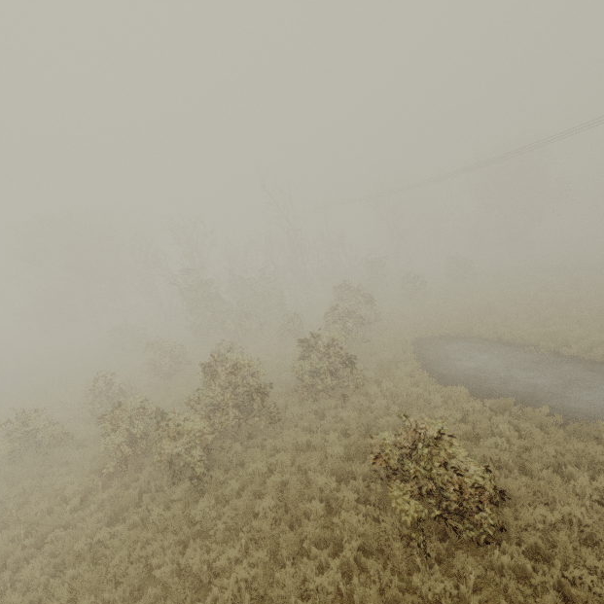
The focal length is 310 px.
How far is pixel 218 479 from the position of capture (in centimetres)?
919

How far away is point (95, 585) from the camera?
20.6 ft

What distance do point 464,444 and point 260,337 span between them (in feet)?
55.5

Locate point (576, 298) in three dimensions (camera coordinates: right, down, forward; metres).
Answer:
(18.79, -0.27, 21.39)

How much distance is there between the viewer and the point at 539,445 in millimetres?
8508

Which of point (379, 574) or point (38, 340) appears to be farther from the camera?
point (38, 340)

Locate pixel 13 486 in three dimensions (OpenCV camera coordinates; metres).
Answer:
(-9.61, 6.15, 10.39)

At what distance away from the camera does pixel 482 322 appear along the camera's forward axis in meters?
19.2

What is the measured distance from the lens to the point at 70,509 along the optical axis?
29.4ft

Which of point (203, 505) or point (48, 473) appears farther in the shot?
point (48, 473)

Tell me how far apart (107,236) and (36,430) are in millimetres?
28926

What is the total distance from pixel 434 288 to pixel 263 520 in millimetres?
29016

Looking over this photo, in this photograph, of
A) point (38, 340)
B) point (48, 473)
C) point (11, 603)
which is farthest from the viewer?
point (38, 340)

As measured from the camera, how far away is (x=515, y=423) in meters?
9.45

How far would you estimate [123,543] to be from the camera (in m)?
7.52

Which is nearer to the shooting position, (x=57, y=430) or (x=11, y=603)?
(x=11, y=603)

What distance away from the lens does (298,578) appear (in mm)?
5826

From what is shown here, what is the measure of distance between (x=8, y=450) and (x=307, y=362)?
37.1 ft

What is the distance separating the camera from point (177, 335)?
29629 millimetres

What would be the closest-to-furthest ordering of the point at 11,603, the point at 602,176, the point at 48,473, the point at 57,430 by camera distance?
the point at 11,603, the point at 48,473, the point at 57,430, the point at 602,176
